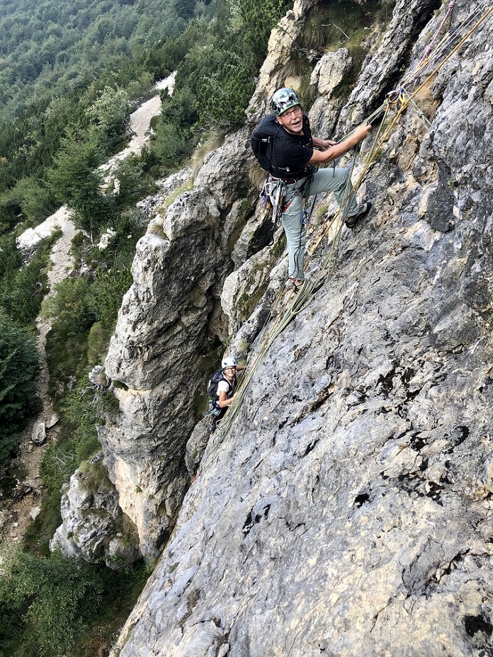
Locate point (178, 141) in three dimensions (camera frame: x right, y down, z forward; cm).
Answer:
(-445, -1228, 2616)

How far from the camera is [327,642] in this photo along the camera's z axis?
2863 mm

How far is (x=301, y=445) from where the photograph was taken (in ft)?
14.8

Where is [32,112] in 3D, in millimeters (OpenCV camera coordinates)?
(-27887, -28072, 51750)

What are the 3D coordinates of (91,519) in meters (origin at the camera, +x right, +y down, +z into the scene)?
(-5.43, 6.70, 13.96)

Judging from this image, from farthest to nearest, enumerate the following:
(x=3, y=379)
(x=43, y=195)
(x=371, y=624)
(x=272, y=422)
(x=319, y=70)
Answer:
(x=43, y=195), (x=3, y=379), (x=319, y=70), (x=272, y=422), (x=371, y=624)

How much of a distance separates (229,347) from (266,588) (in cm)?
629

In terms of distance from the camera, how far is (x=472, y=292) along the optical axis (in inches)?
138

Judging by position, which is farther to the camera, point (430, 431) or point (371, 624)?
point (430, 431)

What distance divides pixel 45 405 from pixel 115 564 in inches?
400

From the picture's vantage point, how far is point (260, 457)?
5145 millimetres

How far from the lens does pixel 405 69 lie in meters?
6.78

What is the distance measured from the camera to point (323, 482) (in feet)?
12.8

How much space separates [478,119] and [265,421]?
425 centimetres

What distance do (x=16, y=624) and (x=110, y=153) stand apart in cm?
3112

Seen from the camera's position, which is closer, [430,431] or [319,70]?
[430,431]

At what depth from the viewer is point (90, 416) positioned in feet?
45.3

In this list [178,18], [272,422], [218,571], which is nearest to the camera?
[218,571]

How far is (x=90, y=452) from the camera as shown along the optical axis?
15.5m

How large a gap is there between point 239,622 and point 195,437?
8.86 meters

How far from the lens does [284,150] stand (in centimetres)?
487

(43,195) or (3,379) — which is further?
(43,195)

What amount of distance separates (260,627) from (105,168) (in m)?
31.1
